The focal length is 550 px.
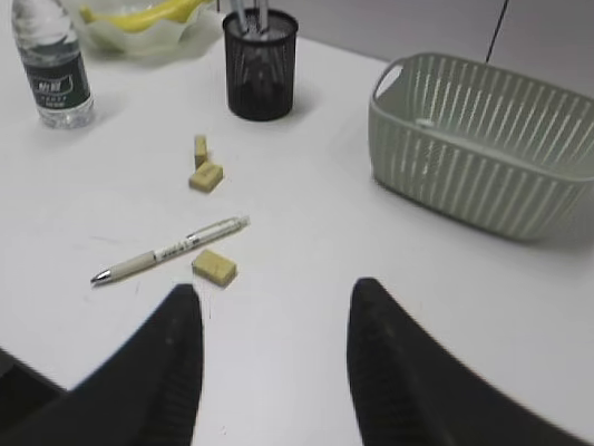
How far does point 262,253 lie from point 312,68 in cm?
32.9

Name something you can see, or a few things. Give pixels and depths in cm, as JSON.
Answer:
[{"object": "pen", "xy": [172, 251], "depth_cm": 46.3}, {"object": "eraser", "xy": [212, 267], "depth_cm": 44.8}]

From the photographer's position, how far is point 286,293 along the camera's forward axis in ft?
1.463

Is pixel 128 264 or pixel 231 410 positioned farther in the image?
pixel 128 264

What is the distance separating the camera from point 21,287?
439mm

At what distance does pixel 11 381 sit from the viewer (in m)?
1.142

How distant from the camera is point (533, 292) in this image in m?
0.460

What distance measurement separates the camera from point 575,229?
51.5 centimetres

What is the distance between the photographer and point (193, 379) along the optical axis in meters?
0.108

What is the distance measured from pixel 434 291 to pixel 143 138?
0.340 metres

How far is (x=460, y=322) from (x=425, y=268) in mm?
58

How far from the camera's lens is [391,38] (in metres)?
0.711

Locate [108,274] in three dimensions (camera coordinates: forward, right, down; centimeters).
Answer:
(44.2, -15.3, 4.2)

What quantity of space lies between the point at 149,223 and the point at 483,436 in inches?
17.96

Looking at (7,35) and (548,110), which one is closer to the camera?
(548,110)

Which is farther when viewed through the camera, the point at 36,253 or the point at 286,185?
the point at 286,185

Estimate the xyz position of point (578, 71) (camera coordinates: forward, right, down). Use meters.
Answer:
(0.627, 0.318, -0.171)

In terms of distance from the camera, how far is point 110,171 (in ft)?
1.785
